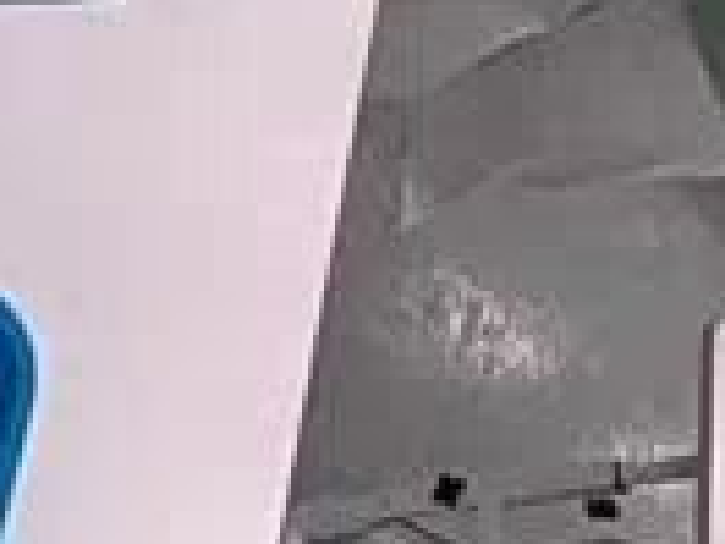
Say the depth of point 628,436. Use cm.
About 254.0 centimetres
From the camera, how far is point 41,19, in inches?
About 18.7 inches
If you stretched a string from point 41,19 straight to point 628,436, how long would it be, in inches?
About 87.6 inches
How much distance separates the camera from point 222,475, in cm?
About 50.4 centimetres
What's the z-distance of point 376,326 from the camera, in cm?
About 192.2 centimetres
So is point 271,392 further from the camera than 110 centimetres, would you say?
No
